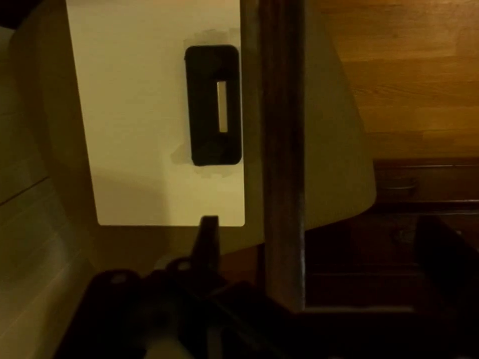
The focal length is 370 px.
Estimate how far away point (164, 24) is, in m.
0.411
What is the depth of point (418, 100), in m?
0.886
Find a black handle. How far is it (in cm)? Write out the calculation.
Position in the image: (212, 61)
Opposite edges: (211, 45), (215, 164)
Span in the image = √((215 − 211)² + (164 − 45)²) = 119 px
Physical span ≈ 13.3 cm
Distance from the camera = focal length × physical span / span in the image = 370 × 13.3 / 119 = 41.4 cm
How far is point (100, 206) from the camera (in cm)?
48.4
